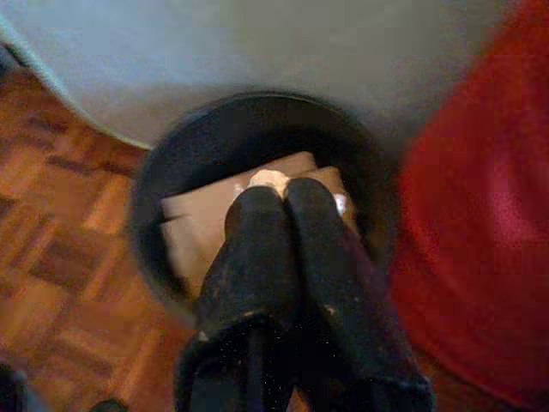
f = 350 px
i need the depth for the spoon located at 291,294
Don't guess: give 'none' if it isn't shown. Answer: none
